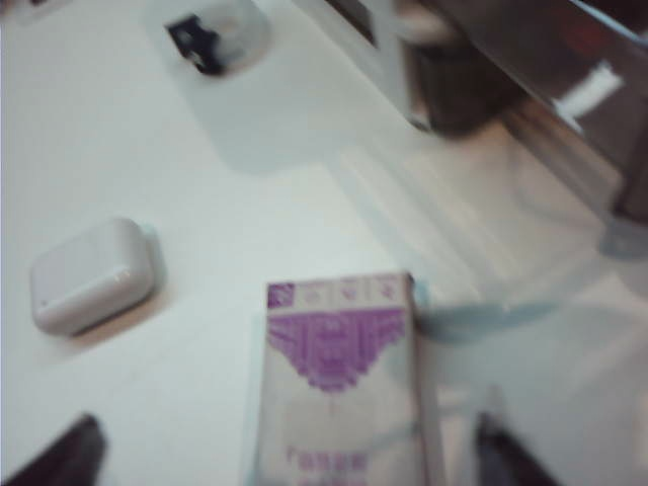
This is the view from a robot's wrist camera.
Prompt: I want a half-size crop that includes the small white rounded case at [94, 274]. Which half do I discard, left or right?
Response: right

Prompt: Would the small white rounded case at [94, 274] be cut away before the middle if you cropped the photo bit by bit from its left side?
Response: yes

